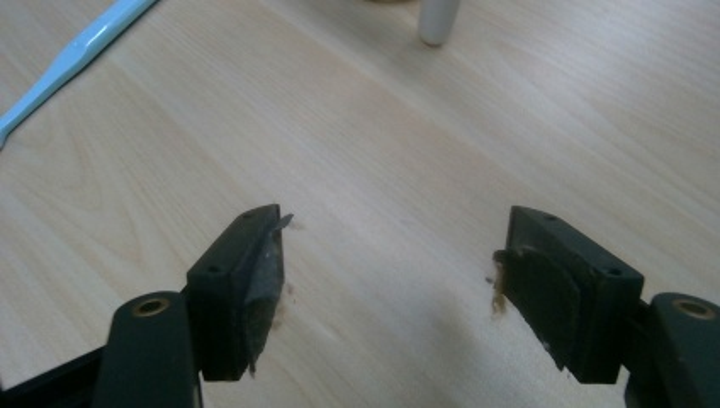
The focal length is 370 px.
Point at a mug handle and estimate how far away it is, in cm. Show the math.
Location: (438, 22)
Edges: (418, 23), (452, 23)
Size in pixels = 452 − 418 = 34 px
Real size ≈ 1.6 cm
Depth = focal length × real size ÷ size in pixels = 370 × 1.6 ÷ 34 = 17.4 cm
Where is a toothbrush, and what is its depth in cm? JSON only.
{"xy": [77, 50], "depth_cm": 18.1}
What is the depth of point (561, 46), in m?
0.188
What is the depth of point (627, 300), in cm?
6.6
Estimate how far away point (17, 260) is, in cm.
13.9
